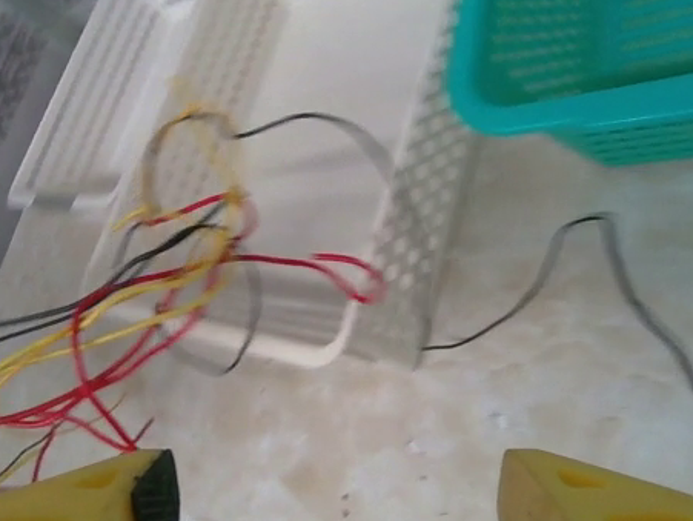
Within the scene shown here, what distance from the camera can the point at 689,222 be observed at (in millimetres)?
292

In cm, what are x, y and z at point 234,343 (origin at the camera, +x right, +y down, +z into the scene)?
(-6.0, 4.4, 32.5)

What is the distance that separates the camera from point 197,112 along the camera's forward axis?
0.50 meters

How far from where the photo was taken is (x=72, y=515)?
0.07m

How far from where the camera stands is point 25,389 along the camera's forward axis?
0.59 metres

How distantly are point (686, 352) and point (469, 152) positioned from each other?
163 millimetres

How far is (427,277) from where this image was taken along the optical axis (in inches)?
13.44

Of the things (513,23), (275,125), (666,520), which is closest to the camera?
(666,520)

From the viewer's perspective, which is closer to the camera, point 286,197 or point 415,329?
point 415,329

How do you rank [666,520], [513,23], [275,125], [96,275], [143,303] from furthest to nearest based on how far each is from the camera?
[275,125] → [96,275] → [143,303] → [513,23] → [666,520]

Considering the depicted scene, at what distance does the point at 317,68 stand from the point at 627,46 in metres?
0.25

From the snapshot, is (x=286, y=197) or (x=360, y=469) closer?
(x=360, y=469)

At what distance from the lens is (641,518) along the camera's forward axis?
0.235 ft

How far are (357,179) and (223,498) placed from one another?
0.765ft

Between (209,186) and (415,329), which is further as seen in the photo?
(209,186)

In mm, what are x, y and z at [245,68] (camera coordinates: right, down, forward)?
(-90, -171, 532)

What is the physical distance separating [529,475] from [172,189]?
1.462 feet

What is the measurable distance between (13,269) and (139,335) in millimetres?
306

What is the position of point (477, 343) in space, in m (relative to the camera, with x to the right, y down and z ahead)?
(0.071, 0.045, 0.332)

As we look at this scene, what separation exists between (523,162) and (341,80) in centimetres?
18.2

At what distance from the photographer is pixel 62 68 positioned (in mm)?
875

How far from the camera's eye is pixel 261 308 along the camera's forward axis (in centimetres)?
43.8

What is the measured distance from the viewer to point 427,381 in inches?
13.44
